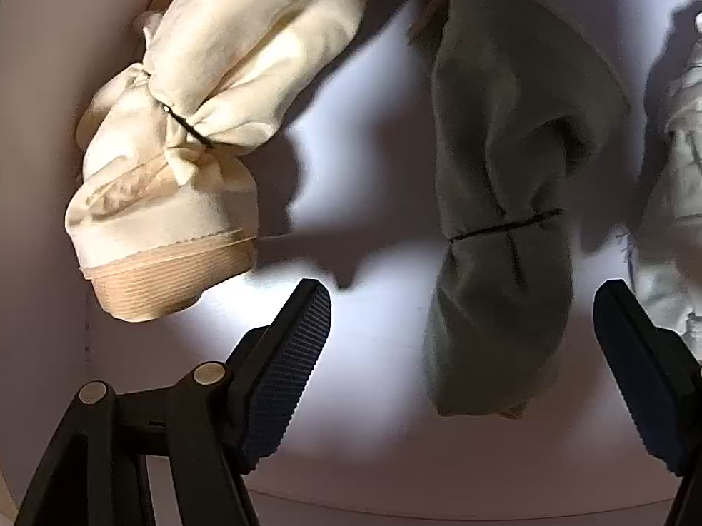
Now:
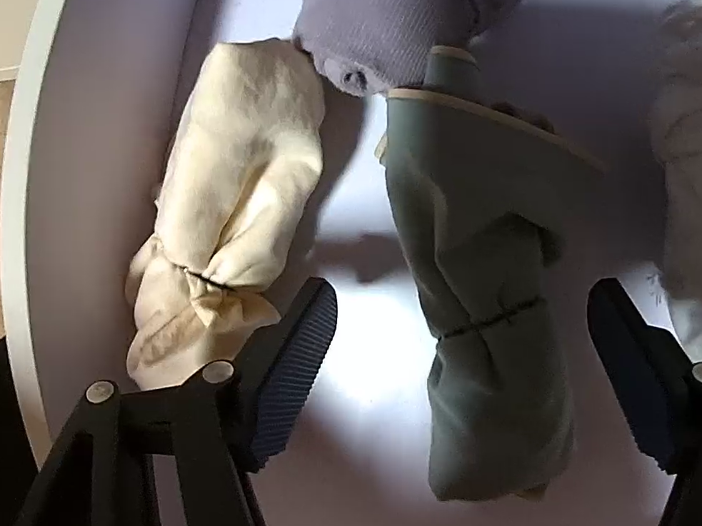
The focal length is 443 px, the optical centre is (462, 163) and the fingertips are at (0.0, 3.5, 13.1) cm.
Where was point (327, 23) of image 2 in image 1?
out of view
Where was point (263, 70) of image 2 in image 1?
out of view
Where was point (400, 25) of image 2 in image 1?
out of view
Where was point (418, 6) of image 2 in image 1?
out of view
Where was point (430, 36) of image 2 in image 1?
out of view
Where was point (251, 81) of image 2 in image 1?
out of view
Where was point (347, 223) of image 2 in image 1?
[344, 104]
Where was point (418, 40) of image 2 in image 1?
out of view
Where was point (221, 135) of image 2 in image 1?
out of view
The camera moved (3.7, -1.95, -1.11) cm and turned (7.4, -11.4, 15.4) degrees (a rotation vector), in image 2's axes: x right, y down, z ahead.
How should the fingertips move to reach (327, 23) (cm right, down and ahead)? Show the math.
Same point in image 1: out of view, so can't triangulate
Depth ≈ 14.4 cm
Right of the camera ≈ -4.7 cm
Down from the camera ≈ -4.9 cm
From the fingertips = (right, down, depth) - fingertips = (-4.7, -4.9, 14.4) - (0.0, 3.5, 13.1) = (-4.7, -8.4, 1.3) cm
If I closed now, would that point be between the fingertips? no
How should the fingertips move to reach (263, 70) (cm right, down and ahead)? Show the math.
Same point in image 1: out of view, so can't triangulate
Depth ≈ 14.3 cm
Right of the camera ≈ -7.0 cm
Down from the camera ≈ -3.3 cm
From the fingertips = (right, down, depth) - fingertips = (-7.0, -3.3, 14.3) - (0.0, 3.5, 13.1) = (-7.0, -6.8, 1.2) cm
If I closed now, would that point be between the fingertips? no
